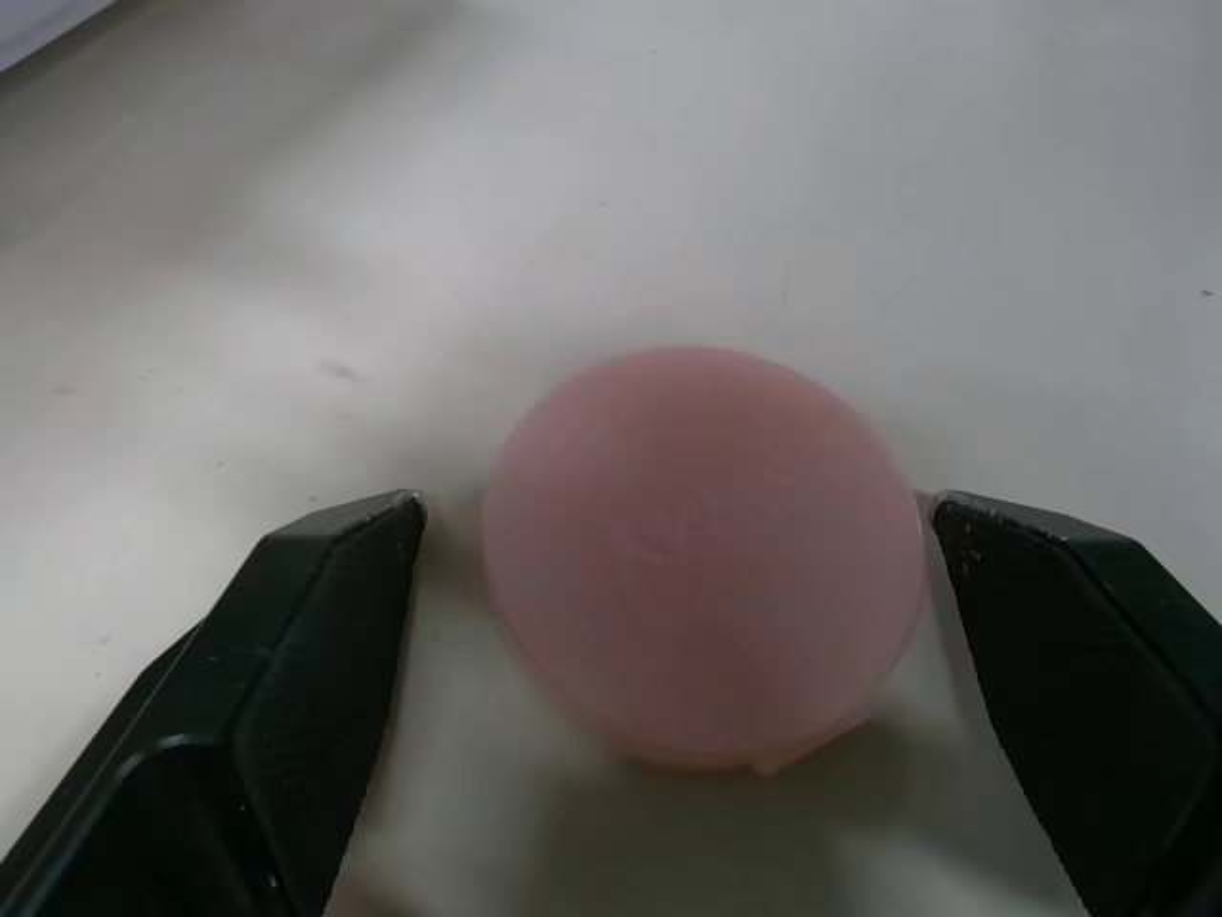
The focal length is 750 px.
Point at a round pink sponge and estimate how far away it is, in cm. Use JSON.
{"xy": [701, 530], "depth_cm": 8.6}
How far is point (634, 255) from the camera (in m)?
0.138
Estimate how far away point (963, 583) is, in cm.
9.3
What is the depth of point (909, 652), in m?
0.097
